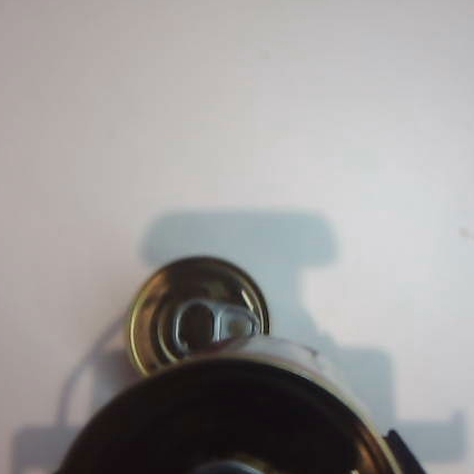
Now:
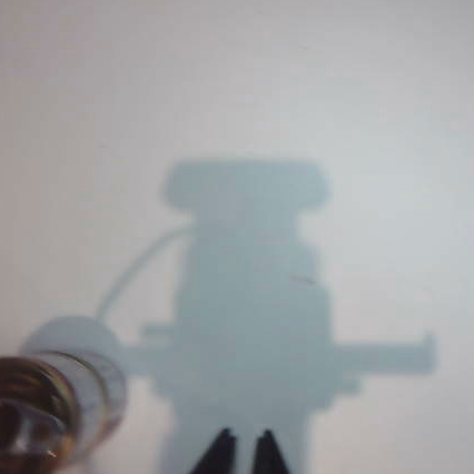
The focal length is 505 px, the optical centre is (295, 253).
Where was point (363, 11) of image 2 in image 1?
out of view
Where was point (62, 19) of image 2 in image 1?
out of view
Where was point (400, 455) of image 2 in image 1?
out of view
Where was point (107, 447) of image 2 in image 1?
hidden
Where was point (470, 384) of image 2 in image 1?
out of view
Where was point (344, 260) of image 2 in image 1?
out of view
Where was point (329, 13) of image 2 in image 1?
out of view
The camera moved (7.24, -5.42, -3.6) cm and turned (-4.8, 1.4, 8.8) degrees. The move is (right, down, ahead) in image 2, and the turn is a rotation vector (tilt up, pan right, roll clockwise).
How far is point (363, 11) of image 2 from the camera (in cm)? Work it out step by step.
Same point in image 1: out of view, so can't triangulate
Estimated depth ≈ 30.4 cm
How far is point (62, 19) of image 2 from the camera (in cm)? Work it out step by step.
Same point in image 1: out of view, so can't triangulate
Estimated depth ≈ 29.5 cm
